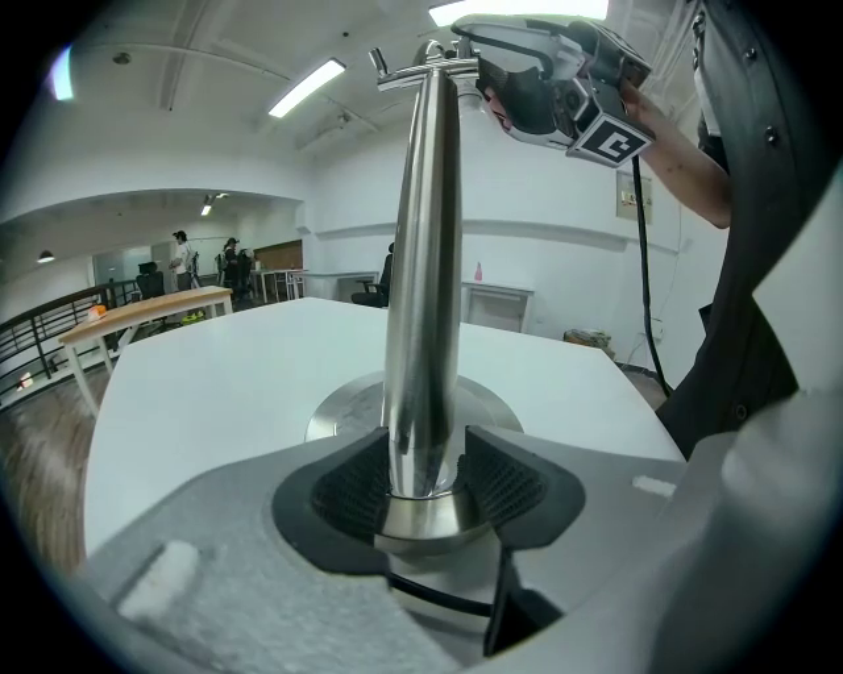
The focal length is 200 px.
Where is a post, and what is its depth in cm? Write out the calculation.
Position in the image: (423, 327)
Endpoints: (391, 281), (459, 285)
Size in pixels = sqrt((459 - 391)^2 + (285 - 281)^2) = 68 px
Actual size ≈ 3.0 cm
Depth = focal length * actual size / size in pixels = 200 * 3.0 / 68 = 8.8 cm
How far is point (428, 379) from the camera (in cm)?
8.8
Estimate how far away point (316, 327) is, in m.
0.399
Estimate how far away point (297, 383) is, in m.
0.217
